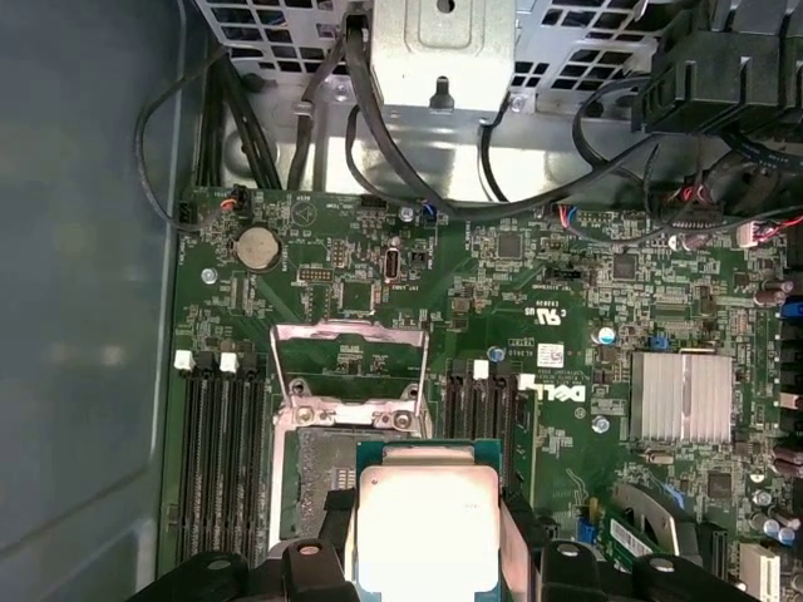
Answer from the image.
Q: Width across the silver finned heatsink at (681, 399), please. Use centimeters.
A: 4.6
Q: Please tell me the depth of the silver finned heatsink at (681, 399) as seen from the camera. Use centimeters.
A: 23.3
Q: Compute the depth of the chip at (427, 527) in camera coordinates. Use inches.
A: 5.8
